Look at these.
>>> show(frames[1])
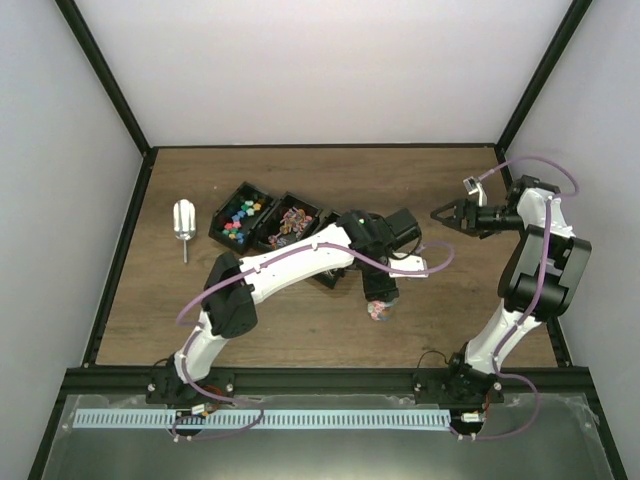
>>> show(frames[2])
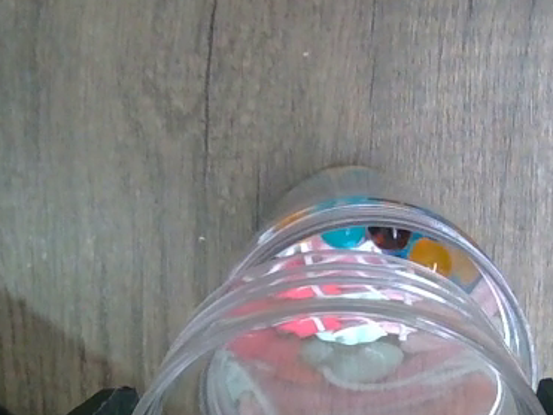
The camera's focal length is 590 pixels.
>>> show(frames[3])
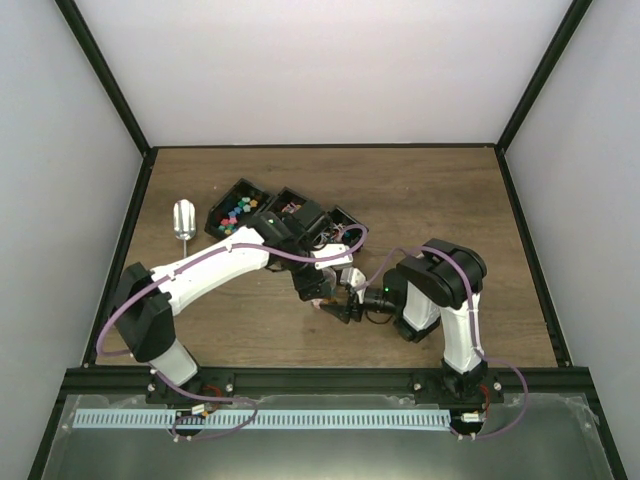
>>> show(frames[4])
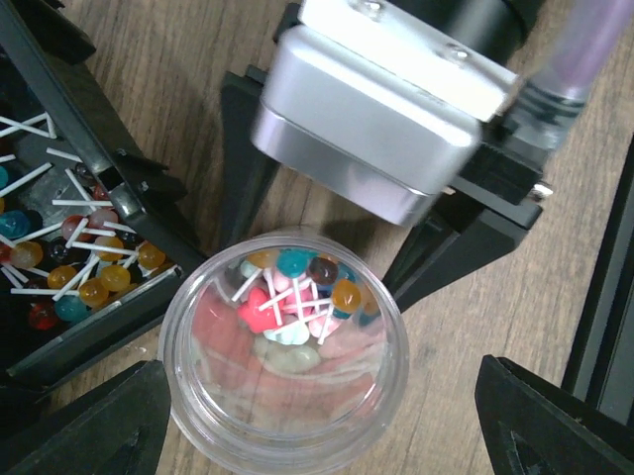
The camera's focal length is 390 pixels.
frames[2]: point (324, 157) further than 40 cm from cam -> no
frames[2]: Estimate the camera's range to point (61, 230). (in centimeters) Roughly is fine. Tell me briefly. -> Point (61, 230) appears at a camera distance of 23 cm.
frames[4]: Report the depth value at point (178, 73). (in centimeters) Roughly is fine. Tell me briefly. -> The depth of point (178, 73) is 21 cm.
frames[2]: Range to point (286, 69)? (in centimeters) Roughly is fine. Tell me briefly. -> In camera coordinates, point (286, 69) has a depth of 22 cm.
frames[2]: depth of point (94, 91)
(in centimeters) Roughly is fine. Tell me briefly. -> Relative to the camera, point (94, 91) sits at a depth of 22 cm.
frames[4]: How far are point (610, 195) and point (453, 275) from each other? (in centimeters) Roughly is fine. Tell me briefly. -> Taking depth into account, point (610, 195) and point (453, 275) are 15 cm apart.
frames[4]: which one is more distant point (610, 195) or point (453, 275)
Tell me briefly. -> Between point (610, 195) and point (453, 275), the object deeper in the scene is point (610, 195).
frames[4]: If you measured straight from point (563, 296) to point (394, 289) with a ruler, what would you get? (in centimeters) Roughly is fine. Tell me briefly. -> A string stretched from point (563, 296) to point (394, 289) would measure 13 cm.
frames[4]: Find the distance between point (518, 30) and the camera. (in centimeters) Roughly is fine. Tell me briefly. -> The range from the camera to point (518, 30) is 13 cm.
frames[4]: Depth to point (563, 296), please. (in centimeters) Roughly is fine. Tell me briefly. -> Measured from the camera, point (563, 296) is 23 cm away.
